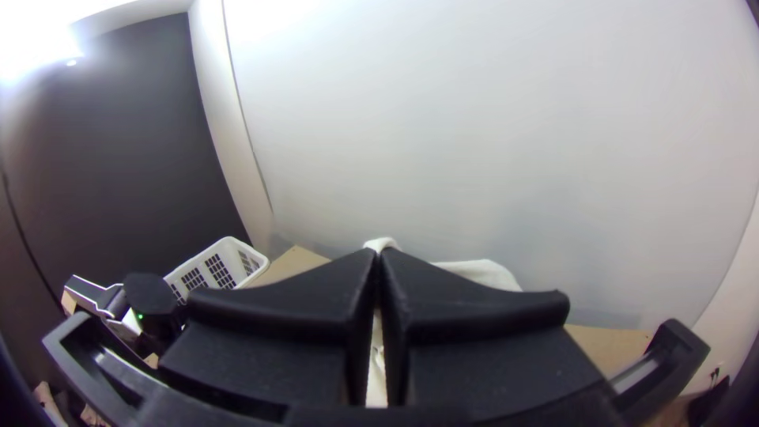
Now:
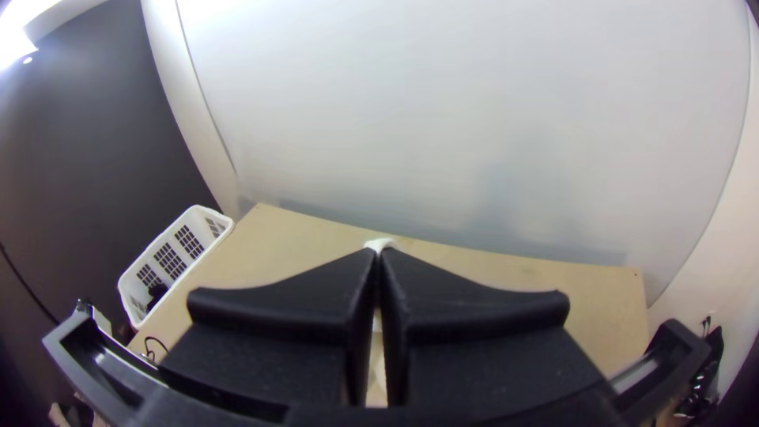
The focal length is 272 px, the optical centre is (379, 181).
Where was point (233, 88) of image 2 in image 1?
[279, 132]
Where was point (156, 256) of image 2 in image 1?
[184, 279]
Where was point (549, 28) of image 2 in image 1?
[587, 109]
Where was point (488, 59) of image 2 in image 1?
[529, 137]
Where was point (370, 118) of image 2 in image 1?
[414, 181]
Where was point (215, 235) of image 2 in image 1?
[247, 269]
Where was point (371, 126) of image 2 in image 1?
[414, 189]
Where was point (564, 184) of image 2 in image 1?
[588, 253]
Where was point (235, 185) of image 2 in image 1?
[270, 221]
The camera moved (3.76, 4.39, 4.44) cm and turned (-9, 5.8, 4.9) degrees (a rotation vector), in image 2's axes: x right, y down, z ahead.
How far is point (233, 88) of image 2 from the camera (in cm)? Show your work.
Match in image 1: (279, 132)
Lens distortion: too large to triangulate
Depth ~ 86.6 cm
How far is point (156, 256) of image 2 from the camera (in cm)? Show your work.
Match in image 1: (184, 279)
Lens distortion: too large to triangulate
Depth ~ 84.3 cm
